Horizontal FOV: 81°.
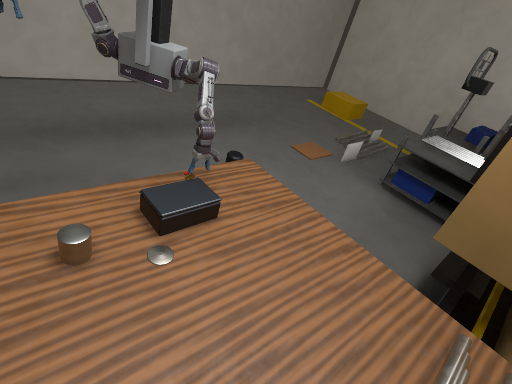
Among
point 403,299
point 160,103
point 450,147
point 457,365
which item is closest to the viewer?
point 457,365

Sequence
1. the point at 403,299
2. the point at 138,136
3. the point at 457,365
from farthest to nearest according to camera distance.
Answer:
the point at 138,136, the point at 403,299, the point at 457,365

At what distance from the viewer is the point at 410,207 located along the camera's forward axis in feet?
12.26

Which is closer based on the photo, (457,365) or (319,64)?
(457,365)

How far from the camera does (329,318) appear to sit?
3.332 ft

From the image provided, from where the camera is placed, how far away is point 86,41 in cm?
421.6

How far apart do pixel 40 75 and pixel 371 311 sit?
16.240 feet

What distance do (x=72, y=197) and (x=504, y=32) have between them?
7.38m

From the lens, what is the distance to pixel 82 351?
0.75 meters

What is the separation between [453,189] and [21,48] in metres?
5.60

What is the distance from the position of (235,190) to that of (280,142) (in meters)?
3.00

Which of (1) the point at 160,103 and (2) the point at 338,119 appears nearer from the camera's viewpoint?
(1) the point at 160,103

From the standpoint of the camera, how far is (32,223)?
3.366ft

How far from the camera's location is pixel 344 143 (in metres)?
5.06

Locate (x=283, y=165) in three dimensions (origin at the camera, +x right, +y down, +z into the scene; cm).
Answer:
(34.9, -33.6, 379.7)

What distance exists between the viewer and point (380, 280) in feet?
4.05

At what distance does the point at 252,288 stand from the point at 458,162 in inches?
142.48

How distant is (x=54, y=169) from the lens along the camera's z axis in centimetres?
260.7

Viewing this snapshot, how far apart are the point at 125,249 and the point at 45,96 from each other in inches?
144.96

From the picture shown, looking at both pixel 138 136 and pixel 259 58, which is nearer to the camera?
pixel 138 136

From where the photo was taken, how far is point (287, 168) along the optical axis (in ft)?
12.32

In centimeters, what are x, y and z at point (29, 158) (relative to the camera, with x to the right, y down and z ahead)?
(-200.1, -29.6, 264.3)

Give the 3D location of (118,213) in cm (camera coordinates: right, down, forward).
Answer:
(-53.7, 8.4, 116.9)
